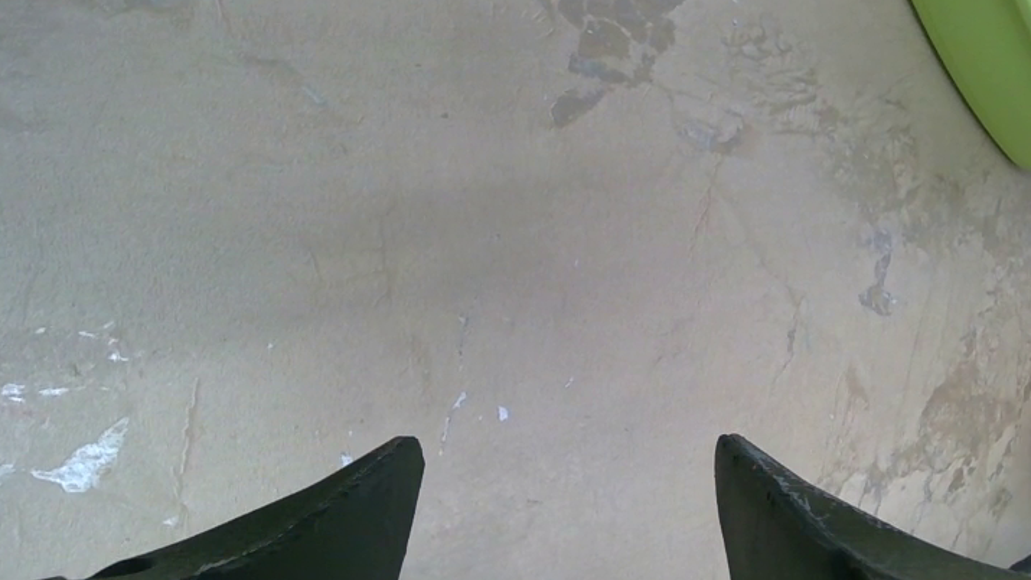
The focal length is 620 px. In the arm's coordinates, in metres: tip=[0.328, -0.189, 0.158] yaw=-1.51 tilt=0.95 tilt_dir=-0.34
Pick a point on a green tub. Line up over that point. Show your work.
Green tub: pixel (989, 29)
Spot straight below the gripper: (427, 398)
Offset right in the image ≈ 0.334 m
Offset up in the image ≈ 0.227 m
Image right, in the arm's axes = (cos(yaw), sin(yaw)) = (cos(-1.51), sin(-1.51)) = (0.061, -0.998)
Image up, in the arm's axes = (-sin(yaw), cos(yaw)) = (0.998, 0.061)
Move = offset right × image right + offset up × image up = 0.334 × (0.061, -0.998) + 0.227 × (0.998, 0.061) = (0.247, -0.319) m
Target = tip + move = (0.328, -0.189) + (0.247, -0.319) = (0.575, -0.508) m
Length of the move = √(0.247² + (-0.319)²) = 0.403 m
Lined up before the move (within 0.02 m)? 0.403 ≥ 0.02, so no
